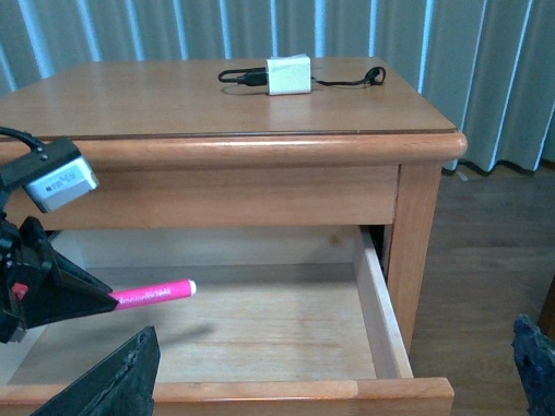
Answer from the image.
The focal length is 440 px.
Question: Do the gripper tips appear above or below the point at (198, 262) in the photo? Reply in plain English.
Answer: The gripper tips appear below the point at (198, 262) in the photo.

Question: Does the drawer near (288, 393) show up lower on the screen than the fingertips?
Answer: Yes.

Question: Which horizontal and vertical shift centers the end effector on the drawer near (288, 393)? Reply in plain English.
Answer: Needs 0.011 metres left and 0.133 metres down to point at the drawer near (288, 393).

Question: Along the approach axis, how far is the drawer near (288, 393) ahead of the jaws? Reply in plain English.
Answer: 0.097 metres along the approach axis.

